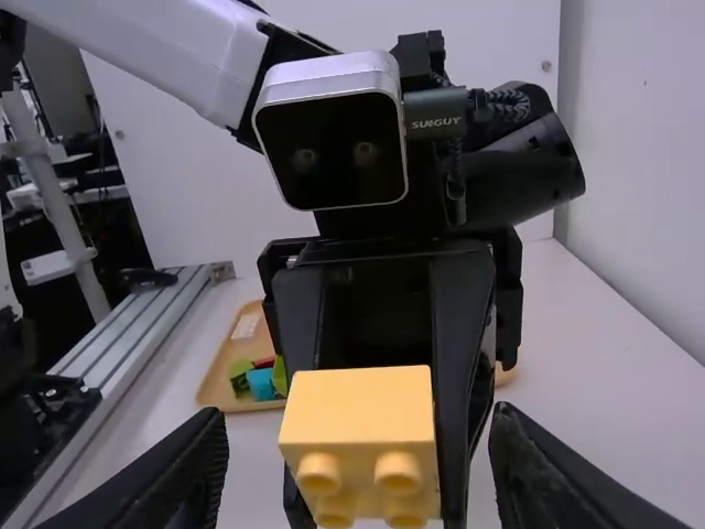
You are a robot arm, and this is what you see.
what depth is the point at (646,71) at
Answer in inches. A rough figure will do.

21 inches

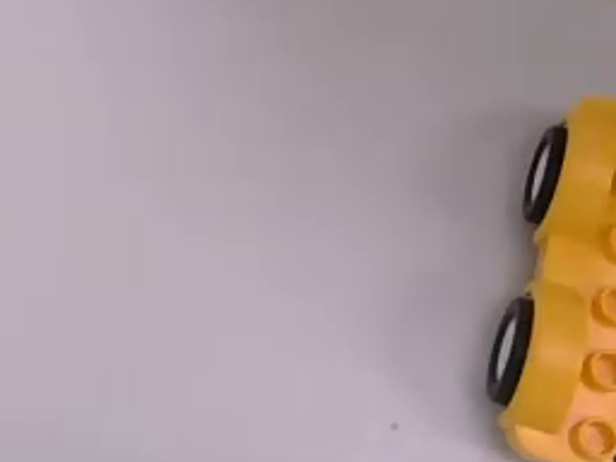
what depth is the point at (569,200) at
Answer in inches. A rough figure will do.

10 inches

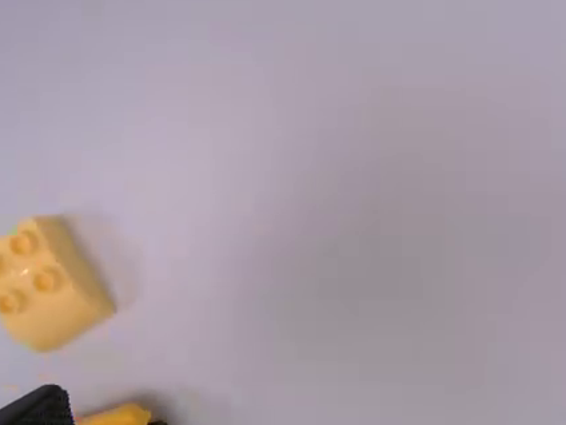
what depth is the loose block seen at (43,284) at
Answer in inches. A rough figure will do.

8 inches

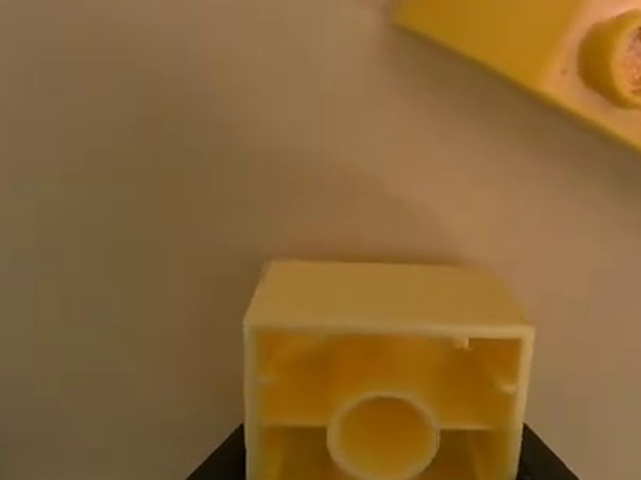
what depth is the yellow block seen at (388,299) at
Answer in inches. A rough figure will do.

3 inches

